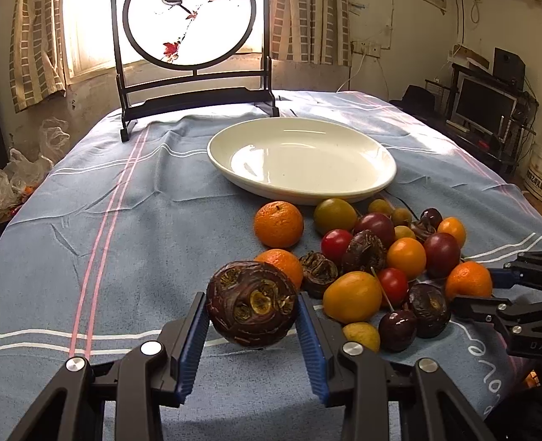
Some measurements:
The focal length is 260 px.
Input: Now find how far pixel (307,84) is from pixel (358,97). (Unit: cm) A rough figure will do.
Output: 53 cm
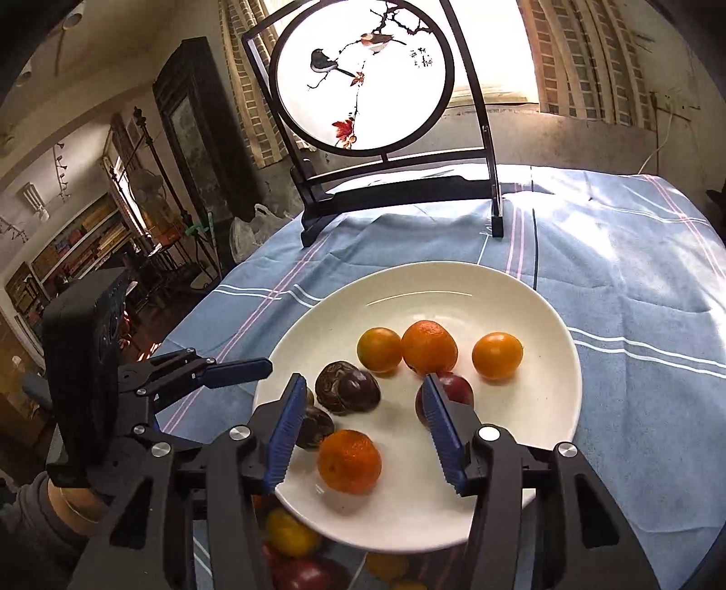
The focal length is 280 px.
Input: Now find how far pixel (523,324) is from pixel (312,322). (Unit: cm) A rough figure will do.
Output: 20 cm
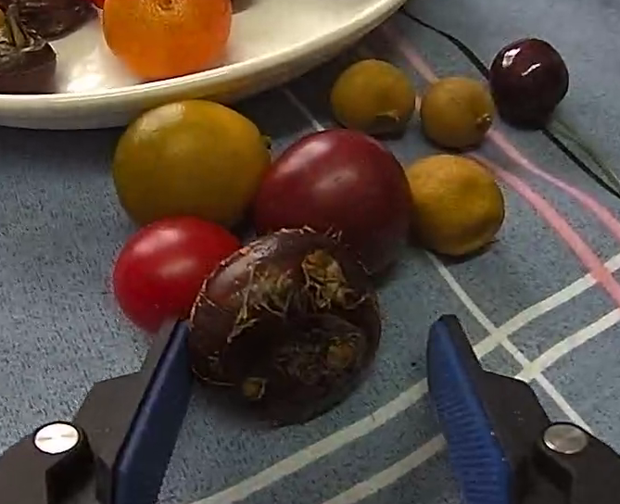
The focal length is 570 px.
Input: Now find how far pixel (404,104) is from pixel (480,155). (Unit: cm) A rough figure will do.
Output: 3 cm
